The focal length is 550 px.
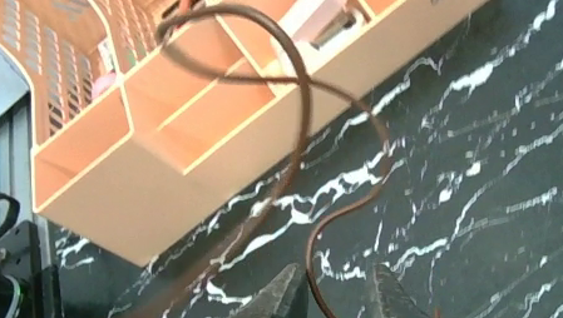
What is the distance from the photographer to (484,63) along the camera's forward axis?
1.098 ft

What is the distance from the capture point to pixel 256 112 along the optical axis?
0.394 m

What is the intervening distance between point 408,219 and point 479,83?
0.099 metres

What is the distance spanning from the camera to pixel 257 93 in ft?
1.270

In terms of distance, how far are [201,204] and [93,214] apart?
6.9cm

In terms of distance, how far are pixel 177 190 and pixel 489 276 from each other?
21.6cm

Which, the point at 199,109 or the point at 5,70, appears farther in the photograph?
the point at 5,70

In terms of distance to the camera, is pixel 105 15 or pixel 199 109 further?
pixel 105 15

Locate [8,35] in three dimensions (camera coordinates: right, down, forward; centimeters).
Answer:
(-22.7, -10.2, 50.5)

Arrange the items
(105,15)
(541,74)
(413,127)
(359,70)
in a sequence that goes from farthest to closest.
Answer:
(105,15)
(359,70)
(413,127)
(541,74)

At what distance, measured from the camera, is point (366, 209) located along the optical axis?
0.323m

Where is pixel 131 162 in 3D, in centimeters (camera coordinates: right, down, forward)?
(-9.2, 0.3, 35.5)

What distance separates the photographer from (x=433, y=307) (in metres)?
0.263

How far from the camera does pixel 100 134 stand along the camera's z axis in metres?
0.406

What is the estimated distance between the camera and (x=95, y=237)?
382 mm

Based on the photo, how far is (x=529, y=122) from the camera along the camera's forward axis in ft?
0.955

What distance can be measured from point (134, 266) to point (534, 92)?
30.6 centimetres

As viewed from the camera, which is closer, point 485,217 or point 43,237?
point 485,217

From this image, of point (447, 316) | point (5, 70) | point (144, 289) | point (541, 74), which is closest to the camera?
point (447, 316)

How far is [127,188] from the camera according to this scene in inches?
14.41

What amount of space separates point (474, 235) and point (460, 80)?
11.1 cm

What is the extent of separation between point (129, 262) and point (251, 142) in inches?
5.07

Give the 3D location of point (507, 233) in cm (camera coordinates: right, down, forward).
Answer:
(11.5, 3.7, 26.2)
